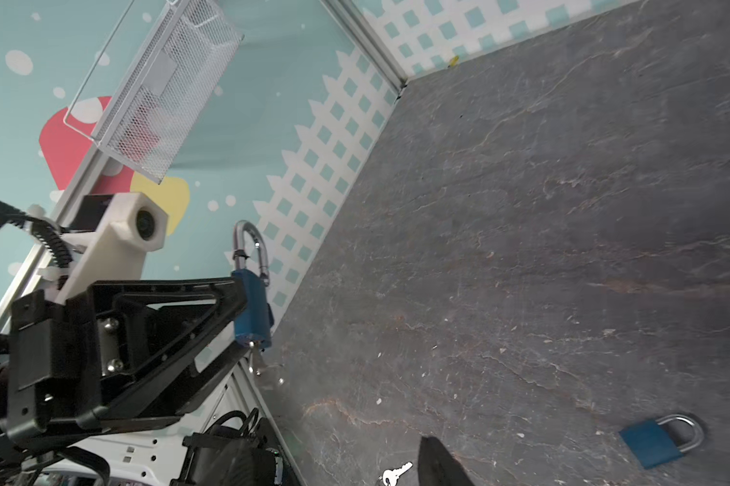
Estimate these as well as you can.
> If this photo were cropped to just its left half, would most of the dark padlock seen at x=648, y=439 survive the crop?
no
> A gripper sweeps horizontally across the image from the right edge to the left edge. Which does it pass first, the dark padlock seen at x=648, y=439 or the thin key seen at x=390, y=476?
the dark padlock
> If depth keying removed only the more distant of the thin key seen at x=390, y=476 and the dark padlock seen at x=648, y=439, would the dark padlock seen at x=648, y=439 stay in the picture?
yes
